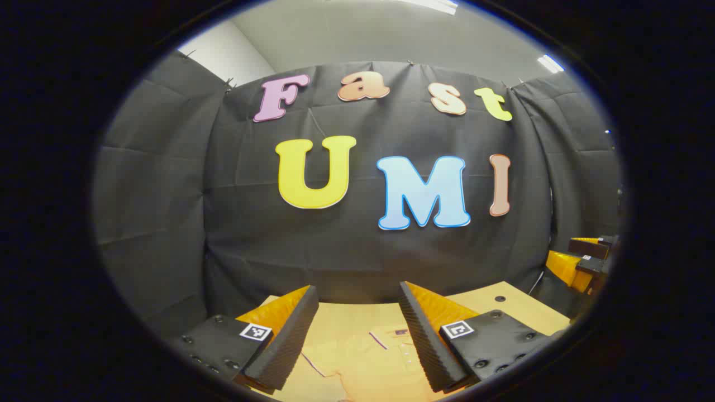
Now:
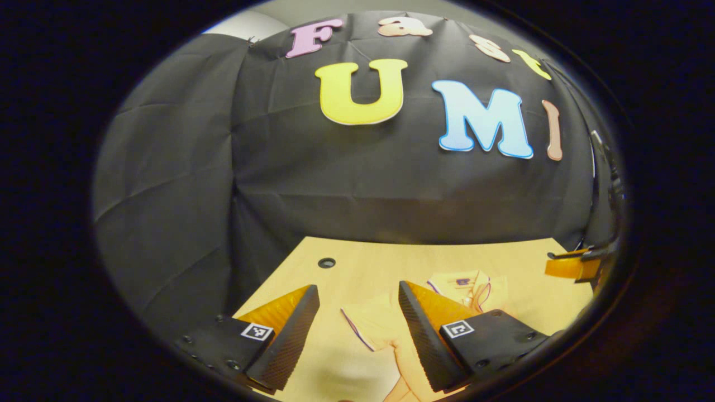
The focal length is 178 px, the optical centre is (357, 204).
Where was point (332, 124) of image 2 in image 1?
[289, 205]
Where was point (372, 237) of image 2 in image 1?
[325, 299]
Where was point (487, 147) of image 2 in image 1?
[422, 223]
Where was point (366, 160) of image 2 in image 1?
[316, 238]
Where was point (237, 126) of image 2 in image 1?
[208, 190]
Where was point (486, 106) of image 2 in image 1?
[425, 180]
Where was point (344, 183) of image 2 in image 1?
[299, 256]
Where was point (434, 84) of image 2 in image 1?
[379, 162]
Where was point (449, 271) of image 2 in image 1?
[389, 324]
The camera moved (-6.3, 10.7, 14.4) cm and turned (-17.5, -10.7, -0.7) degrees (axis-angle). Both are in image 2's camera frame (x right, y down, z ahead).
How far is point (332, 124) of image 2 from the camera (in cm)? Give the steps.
In image 1: (289, 205)
Lens distortion: too large to triangulate
Estimated depth ≈ 59.4 cm
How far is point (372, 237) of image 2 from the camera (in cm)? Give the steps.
In image 1: (325, 299)
Lens distortion: too large to triangulate
Estimated depth ≈ 67.8 cm
